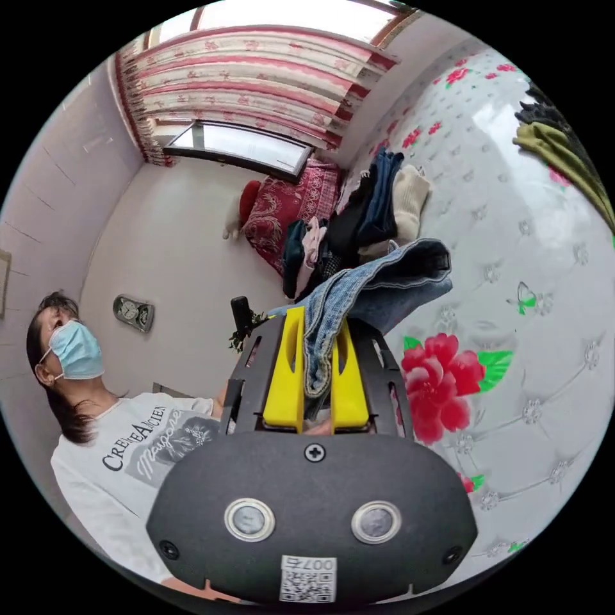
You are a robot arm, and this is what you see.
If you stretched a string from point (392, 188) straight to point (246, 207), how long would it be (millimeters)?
about 1277 millimeters

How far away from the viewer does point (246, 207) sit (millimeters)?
about 1295 millimeters

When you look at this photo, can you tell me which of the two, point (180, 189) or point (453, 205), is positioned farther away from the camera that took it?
point (180, 189)

